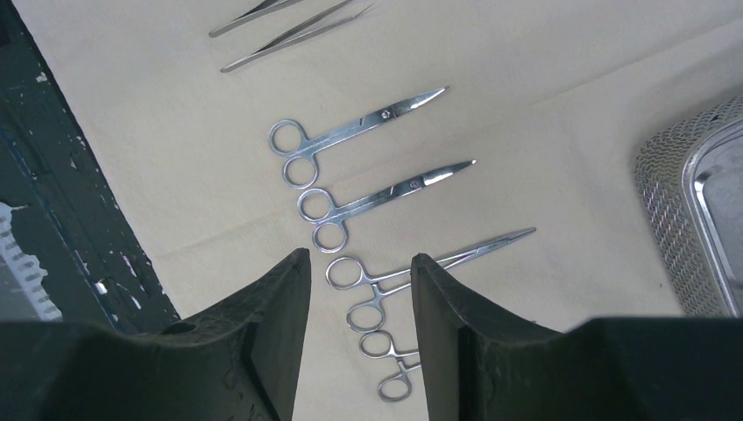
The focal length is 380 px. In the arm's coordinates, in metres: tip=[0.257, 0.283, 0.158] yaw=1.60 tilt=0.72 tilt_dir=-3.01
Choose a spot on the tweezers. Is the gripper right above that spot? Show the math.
Tweezers: at (285, 39)
Where the gripper would land: (378, 210)
Error right in the image ≈ -0.066 m
Error up in the image ≈ 0.123 m
Image right, in the arm's axes = (cos(yaw), sin(yaw)) = (cos(1.60), sin(1.60)) = (-0.029, 1.000)
Image up, in the arm's axes = (-sin(yaw), cos(yaw)) = (-1.000, -0.029)
Move = error right × image right + error up × image up = -0.066 × (-0.029, 1.000) + 0.123 × (-1.000, -0.029) = (-0.121, -0.070) m
Target = tip + move = (0.257, 0.283) + (-0.121, -0.070) = (0.136, 0.213) m
Length of the move = √((-0.121)² + (-0.070)²) = 0.140 m
Lined up (within 0.02 m)? 0.140 ≥ 0.02, so no
